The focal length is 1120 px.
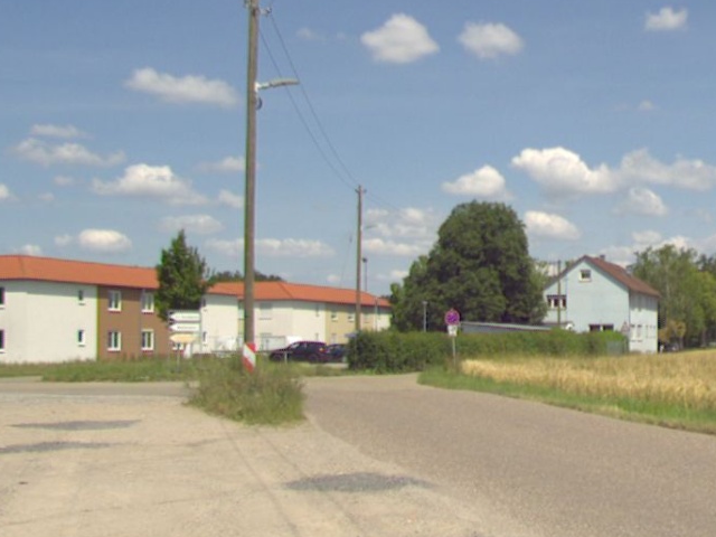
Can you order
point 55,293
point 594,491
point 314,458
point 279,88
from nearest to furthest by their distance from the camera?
point 594,491 < point 314,458 < point 279,88 < point 55,293

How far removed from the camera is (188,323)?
49040mm

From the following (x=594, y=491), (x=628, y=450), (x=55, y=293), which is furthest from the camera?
(x=55, y=293)

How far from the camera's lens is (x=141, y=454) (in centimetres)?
1527

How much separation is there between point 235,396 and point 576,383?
830 centimetres

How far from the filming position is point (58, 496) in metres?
11.3

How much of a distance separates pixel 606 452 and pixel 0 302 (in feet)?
225

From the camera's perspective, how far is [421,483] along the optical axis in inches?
438

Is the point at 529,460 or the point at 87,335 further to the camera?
the point at 87,335

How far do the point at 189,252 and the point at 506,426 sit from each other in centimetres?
3720

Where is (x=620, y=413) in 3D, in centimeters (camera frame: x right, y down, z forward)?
(456, 243, 1887)

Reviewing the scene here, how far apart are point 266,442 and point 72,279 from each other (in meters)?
68.2

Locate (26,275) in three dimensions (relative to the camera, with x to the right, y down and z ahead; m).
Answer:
(-21.45, 0.56, 77.88)

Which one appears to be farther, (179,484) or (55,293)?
(55,293)

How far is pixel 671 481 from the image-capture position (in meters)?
10.1

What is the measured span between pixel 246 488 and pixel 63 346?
70.2 metres

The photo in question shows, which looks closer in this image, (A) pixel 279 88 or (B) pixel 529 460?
(B) pixel 529 460

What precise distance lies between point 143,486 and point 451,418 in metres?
7.98

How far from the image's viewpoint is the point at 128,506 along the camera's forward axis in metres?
10.4

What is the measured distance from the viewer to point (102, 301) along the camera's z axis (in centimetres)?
8307

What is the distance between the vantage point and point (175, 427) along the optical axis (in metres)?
19.7

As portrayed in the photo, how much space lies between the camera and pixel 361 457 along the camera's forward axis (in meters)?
13.8

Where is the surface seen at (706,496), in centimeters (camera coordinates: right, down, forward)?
(296, 188, 912)
